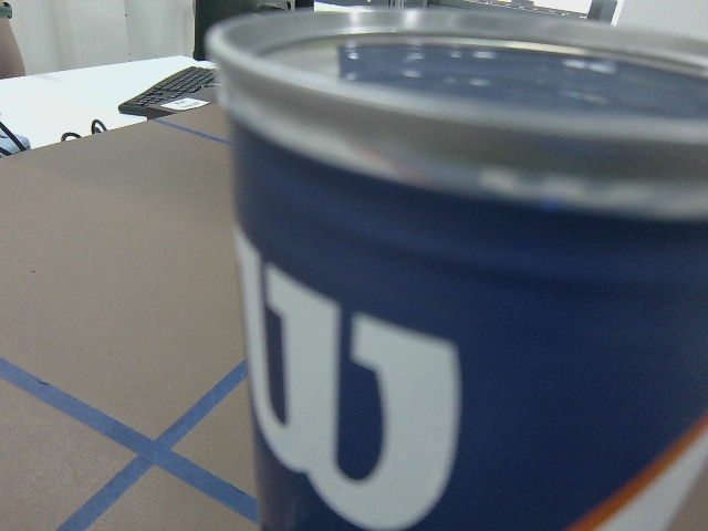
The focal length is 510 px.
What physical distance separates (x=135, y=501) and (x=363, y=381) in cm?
15.7

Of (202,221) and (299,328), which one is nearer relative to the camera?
(299,328)

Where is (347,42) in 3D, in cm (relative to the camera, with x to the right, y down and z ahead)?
(-0.3, -9.7, 22.1)

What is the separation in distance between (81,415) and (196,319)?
0.316ft

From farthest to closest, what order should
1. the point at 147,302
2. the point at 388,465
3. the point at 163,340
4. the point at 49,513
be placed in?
the point at 147,302 → the point at 163,340 → the point at 49,513 → the point at 388,465

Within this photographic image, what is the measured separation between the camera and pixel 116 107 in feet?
3.488

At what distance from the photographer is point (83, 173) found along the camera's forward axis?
52.4 cm

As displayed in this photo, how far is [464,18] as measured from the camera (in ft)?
0.785

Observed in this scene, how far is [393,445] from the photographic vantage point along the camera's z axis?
0.133m

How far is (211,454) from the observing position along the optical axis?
257mm

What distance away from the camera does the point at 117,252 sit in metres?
0.405

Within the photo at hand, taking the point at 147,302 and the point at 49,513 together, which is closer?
the point at 49,513

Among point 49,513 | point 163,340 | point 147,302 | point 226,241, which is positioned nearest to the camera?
point 49,513

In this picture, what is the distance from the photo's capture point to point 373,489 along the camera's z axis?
135 mm

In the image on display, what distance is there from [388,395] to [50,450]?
201 mm

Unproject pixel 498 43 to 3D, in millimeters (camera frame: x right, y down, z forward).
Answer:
(69, -108, 246)

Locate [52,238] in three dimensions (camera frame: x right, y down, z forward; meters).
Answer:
(-0.243, -0.024, 0.413)

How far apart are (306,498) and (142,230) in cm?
35.4

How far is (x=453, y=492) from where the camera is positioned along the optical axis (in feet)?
0.435

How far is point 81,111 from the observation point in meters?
1.015

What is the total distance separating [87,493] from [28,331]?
0.134 meters

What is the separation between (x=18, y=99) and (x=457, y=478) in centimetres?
121.9

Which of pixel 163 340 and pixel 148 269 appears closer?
pixel 163 340
